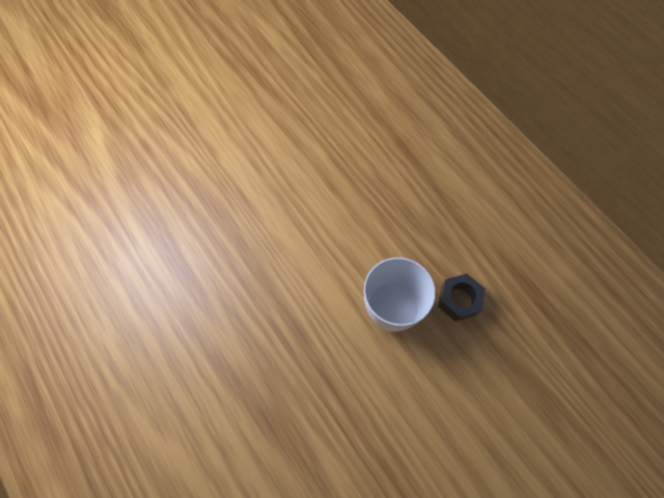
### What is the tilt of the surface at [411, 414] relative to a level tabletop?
Roughly 0°

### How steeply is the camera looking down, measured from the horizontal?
Roughly 67°

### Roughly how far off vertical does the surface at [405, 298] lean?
Roughly 90°

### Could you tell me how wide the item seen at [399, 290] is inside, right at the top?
Roughly 6 cm

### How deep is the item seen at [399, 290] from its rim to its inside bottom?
Roughly 5 cm

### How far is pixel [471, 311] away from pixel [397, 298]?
Roughly 7 cm

